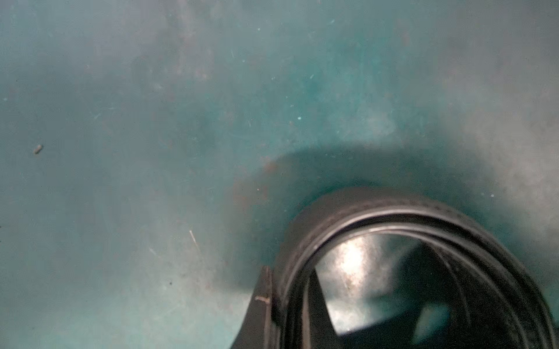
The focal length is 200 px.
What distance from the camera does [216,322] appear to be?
11.1cm

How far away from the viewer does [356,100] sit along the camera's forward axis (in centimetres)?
9.8

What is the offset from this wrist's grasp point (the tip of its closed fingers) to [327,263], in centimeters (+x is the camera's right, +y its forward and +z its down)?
(2.6, 0.9, -0.4)

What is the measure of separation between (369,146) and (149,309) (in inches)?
5.93

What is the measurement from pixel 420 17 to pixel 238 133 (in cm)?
10.3

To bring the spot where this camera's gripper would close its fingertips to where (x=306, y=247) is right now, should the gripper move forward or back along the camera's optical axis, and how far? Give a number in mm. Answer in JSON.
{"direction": "back", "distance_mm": 22}

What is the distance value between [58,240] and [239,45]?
151mm

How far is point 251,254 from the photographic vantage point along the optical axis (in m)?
0.107

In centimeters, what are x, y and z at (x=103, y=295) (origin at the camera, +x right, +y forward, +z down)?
(-10.4, 11.6, 7.0)

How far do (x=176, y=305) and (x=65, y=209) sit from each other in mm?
84

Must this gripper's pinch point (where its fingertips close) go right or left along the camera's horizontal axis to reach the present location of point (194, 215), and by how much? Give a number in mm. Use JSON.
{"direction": "left", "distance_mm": 46}

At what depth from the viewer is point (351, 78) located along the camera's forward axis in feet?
0.321

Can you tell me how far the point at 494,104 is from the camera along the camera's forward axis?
0.093 meters

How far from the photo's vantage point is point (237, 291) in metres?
0.109

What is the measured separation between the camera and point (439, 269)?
0.327 feet

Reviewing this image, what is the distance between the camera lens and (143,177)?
0.110m

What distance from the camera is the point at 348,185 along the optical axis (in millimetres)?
101

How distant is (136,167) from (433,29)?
0.547 feet

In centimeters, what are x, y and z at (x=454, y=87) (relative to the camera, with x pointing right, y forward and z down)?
(8.6, 9.4, -3.7)

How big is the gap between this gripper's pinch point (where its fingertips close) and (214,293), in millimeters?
41

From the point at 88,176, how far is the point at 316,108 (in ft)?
0.439

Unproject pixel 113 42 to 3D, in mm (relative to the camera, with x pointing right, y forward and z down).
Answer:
(-90, 107, -66)
